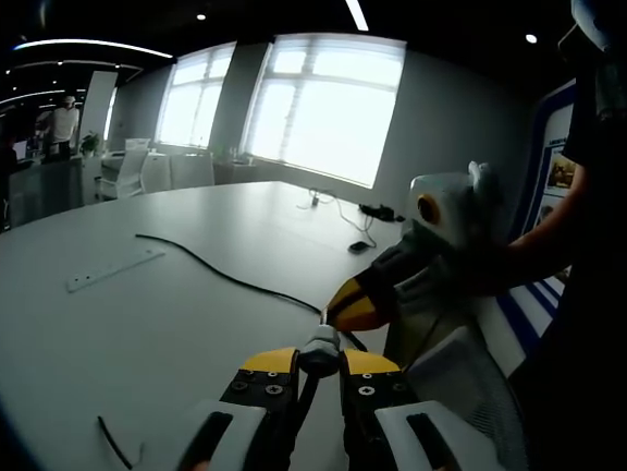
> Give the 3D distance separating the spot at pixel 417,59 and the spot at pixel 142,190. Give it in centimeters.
Around 348.0 cm.
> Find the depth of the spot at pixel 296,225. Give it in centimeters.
Around 102.1 cm.
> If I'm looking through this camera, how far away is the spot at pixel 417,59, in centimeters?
Around 177.8 cm.
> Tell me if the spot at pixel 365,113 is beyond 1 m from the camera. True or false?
True.
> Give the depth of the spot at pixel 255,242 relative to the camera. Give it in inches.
Around 29.1 in.
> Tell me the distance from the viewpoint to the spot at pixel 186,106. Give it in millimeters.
Around 3290 mm.
